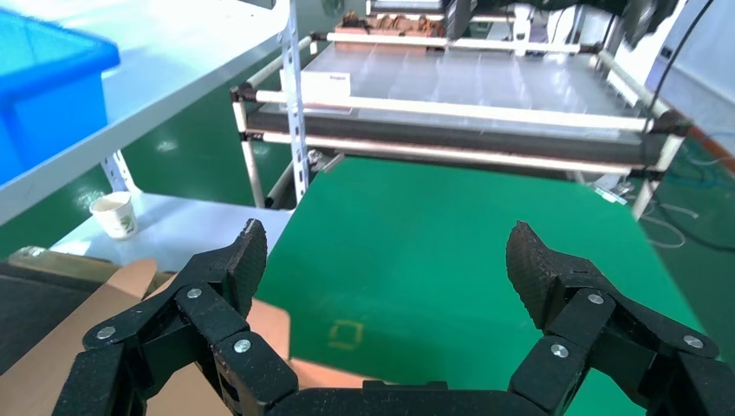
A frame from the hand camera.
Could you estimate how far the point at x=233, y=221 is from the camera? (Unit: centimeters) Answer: 85.1 cm
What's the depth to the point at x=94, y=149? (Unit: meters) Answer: 0.280 m
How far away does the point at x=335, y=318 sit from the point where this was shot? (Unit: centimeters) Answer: 47.8 cm
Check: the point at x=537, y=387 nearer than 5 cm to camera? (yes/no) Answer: no
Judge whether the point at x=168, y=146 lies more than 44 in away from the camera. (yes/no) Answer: yes
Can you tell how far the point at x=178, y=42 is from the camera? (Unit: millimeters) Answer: 498 mm
